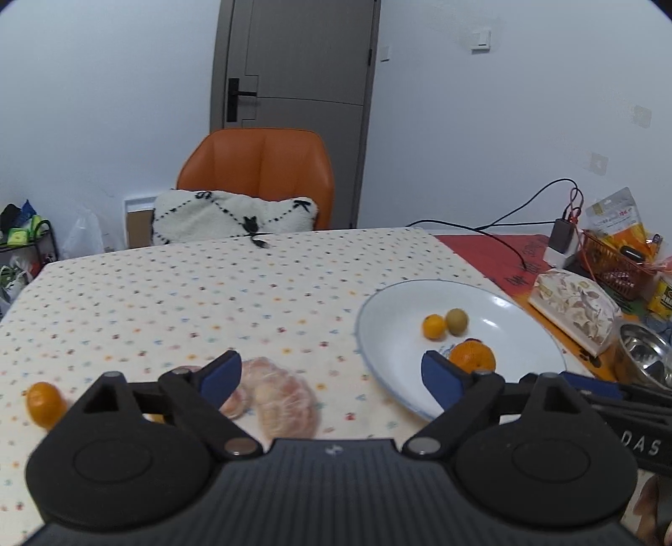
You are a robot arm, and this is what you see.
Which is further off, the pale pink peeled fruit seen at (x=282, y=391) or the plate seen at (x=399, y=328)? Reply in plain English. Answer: In terms of distance to the camera, between the pale pink peeled fruit seen at (x=282, y=391) and the plate seen at (x=399, y=328) the larger belongs to the plate.
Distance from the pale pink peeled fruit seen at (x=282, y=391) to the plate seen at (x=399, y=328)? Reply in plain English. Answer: Measured point to point, the plate seen at (x=399, y=328) and the pale pink peeled fruit seen at (x=282, y=391) are 0.136 m apart.
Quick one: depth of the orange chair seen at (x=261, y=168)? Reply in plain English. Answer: The orange chair seen at (x=261, y=168) has a depth from the camera of 0.880 m.
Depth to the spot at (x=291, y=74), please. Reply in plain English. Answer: As far as I can tell, the spot at (x=291, y=74) is 1.352 m from the camera.
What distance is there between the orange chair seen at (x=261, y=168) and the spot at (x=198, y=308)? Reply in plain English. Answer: Straight-line distance, the orange chair seen at (x=261, y=168) to the spot at (x=198, y=308): 0.676 m.
